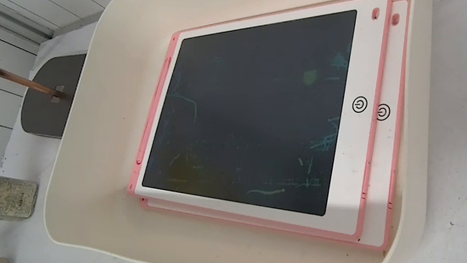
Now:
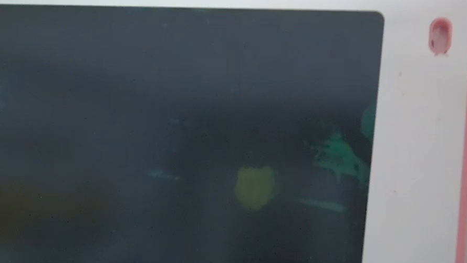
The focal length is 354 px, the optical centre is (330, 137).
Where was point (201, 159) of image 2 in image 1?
[302, 67]
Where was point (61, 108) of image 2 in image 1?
[254, 60]
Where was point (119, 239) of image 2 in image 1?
[272, 99]
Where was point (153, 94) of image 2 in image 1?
[286, 49]
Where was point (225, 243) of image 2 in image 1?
[308, 93]
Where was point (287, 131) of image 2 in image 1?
[331, 52]
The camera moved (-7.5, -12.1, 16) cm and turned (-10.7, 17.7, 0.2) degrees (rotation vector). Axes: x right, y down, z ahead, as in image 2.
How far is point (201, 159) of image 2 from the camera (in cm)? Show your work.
In image 1: (302, 67)
Lens distortion: small
Corrected for the turn = (302, 67) rotated by (10.7, -17.7, -0.2) degrees = (179, -14)
Parallax in y = -14 - 159 = -173 px
Pixels from centre = -14 - 137 = -151 px
Depth = (focal length * move down - pixels from centre * move ahead) / parallax = (354 * (-12.1) - (-151) * 16) / (-173) = (-4283.4 - (-2416)) / (-173) = -1867.4 / (-173) = 10.8 cm
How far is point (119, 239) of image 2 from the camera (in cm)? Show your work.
In image 1: (272, 99)
Lens distortion: small, but non-square pixels can throw off triangulation
Estimated depth: about 12.0 cm
